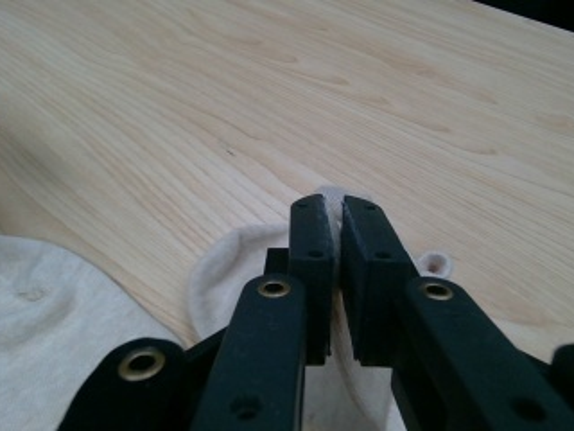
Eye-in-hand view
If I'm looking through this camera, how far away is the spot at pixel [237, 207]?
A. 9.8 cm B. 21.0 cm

B

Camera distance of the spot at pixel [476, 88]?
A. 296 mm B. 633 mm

A

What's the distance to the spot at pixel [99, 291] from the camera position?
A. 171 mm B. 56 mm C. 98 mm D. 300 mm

A

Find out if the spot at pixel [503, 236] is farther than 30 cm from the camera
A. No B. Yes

A

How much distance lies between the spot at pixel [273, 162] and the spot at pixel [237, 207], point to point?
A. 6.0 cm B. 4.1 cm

B

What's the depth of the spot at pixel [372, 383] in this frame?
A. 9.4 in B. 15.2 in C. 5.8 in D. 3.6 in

D

